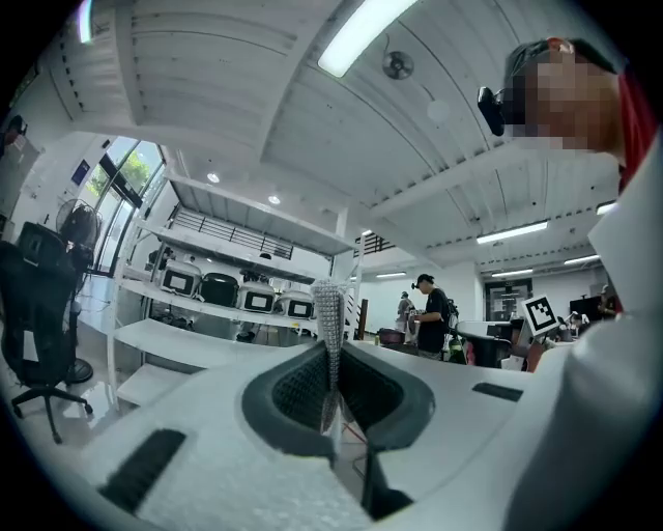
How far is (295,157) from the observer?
1.84 metres

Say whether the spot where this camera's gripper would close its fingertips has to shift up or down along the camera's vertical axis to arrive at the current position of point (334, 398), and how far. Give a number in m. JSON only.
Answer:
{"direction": "down", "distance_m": 0.041}

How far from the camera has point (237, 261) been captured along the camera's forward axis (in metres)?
1.43

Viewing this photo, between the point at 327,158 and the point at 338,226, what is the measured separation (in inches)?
39.60

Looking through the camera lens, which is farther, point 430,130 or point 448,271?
point 448,271

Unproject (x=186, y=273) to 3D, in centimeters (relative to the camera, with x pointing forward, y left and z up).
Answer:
(94.3, 109.2, -8.4)

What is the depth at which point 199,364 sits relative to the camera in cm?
74.7

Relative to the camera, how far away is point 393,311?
189.72 inches

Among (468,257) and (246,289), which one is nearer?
(246,289)

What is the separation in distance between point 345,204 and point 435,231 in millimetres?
2054

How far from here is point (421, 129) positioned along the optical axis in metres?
1.17

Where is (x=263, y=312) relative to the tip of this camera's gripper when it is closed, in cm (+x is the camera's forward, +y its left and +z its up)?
(114.6, 58.3, -38.2)

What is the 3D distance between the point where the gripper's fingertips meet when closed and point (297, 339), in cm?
407.6

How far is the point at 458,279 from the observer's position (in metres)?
3.67

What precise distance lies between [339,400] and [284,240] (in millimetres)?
1892

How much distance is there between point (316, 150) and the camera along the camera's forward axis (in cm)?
171.7

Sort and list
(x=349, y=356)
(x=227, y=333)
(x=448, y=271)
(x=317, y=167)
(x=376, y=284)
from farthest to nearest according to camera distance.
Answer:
(x=376, y=284) > (x=448, y=271) > (x=227, y=333) > (x=317, y=167) > (x=349, y=356)

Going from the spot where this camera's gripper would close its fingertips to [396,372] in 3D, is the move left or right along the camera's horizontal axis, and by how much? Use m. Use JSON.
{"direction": "right", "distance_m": 0.023}

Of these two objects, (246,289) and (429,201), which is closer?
(246,289)

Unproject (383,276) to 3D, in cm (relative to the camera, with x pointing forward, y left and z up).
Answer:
(545.4, -193.5, -50.7)

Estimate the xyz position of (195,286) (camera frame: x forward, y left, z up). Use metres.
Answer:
(0.975, 1.038, -0.188)

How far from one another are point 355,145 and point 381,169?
48.2 cm

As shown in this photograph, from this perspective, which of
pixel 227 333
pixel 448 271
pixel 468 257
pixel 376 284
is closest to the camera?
pixel 227 333

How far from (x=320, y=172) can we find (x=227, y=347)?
2391mm

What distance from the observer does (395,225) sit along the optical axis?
10.001 feet

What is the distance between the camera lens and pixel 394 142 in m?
1.42

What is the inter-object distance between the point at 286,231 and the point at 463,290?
4.64 m
